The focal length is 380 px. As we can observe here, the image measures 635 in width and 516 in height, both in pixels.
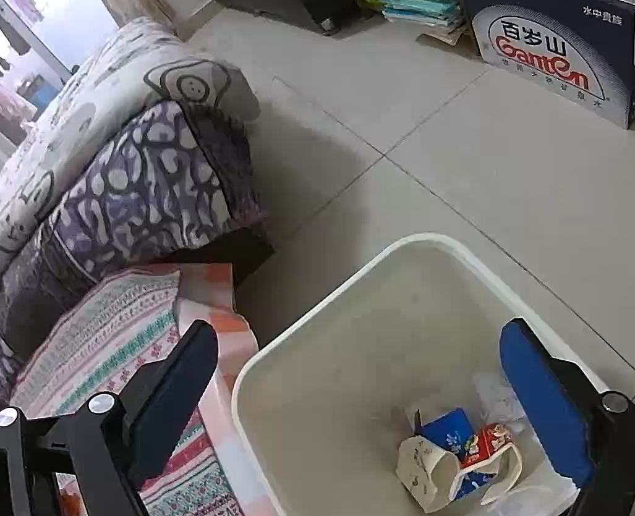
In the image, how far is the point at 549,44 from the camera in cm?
47.6

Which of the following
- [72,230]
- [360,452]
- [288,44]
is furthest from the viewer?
[288,44]

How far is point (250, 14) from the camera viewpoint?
1.62 m

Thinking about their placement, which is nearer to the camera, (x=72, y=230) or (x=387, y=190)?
(x=72, y=230)

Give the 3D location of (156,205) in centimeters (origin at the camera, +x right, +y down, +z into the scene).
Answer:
(-22.1, -6.7, 48.4)

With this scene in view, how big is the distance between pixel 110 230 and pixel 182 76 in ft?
0.87

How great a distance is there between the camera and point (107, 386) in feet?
1.26

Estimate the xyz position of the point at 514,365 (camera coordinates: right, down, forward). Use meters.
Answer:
(0.057, 0.033, 0.098)

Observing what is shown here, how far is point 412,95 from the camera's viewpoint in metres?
0.75

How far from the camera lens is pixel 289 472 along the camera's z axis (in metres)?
0.27

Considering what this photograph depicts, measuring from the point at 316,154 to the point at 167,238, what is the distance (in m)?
0.41

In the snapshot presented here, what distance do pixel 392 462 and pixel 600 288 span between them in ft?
1.16

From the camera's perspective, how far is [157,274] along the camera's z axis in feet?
1.69

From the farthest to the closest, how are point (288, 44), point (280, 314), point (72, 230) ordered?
point (288, 44), point (280, 314), point (72, 230)

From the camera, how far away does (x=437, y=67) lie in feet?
2.47

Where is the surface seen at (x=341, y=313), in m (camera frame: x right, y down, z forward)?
(0.019, 0.045, 0.303)

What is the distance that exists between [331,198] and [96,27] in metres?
2.27

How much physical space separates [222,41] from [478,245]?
1630 millimetres

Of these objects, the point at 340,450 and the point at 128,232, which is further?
the point at 128,232

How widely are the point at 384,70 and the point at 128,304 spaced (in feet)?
2.51

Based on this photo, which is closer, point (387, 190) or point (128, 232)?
point (128, 232)

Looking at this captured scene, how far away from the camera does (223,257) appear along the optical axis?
0.66m

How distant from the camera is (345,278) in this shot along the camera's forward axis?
0.63 meters
